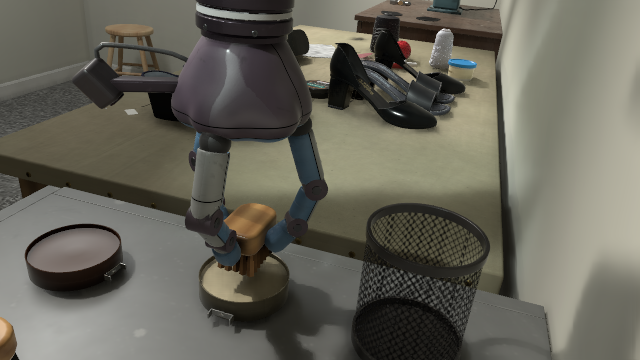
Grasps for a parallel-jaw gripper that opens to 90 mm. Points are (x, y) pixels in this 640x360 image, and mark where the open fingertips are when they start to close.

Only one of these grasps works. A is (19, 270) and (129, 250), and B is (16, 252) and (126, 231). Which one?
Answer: A

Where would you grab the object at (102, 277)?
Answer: [[16, 273], [132, 250]]

